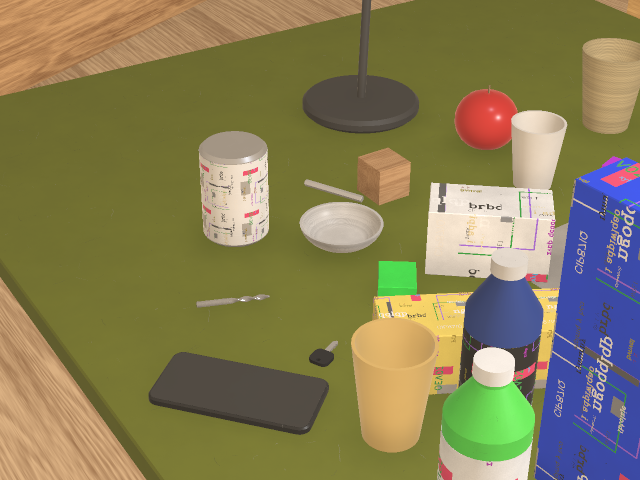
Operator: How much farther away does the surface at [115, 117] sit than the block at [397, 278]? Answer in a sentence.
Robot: Compared with the block at [397, 278], the surface at [115, 117] is farther from the lens by 14.4 in.
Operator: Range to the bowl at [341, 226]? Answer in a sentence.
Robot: From the viewpoint of this photo, the bowl at [341, 226] is 51.1 in away.
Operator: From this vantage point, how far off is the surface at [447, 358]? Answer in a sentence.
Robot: The picture puts the surface at [447, 358] at a depth of 40.6 in.
